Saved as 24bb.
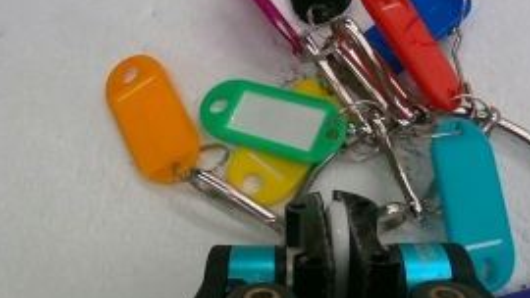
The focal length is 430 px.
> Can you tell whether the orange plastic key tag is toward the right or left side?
left
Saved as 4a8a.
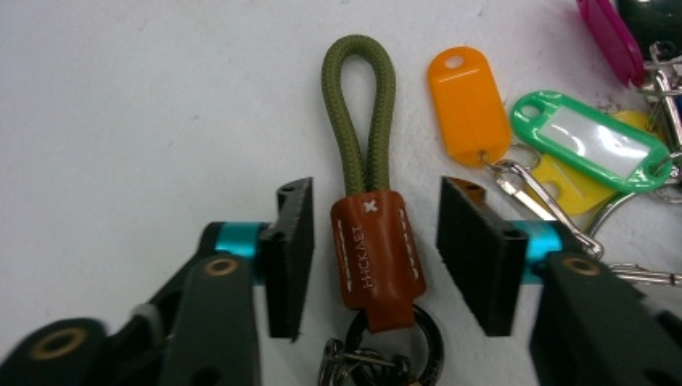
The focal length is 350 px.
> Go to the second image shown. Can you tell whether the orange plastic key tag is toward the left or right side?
right
